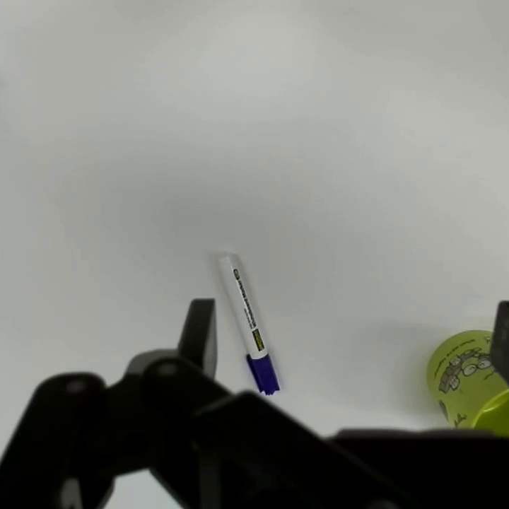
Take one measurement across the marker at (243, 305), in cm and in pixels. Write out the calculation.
Real span ≈ 13.2 cm
Edge pixels: (228, 254), (269, 394)
Apparent span = √((269 - 228)² + (394 - 254)²) = 146 px
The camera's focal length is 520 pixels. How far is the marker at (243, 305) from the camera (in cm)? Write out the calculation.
Depth = focal length · real span / apparent span = 520 · 13.2 / 146 = 47.0 cm
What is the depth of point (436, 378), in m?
0.45
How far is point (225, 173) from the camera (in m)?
0.42
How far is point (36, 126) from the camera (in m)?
0.41
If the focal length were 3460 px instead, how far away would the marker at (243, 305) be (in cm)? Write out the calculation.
Depth = focal length · real span / apparent span = 3460 · 13.2 / 146 = 312.8 cm
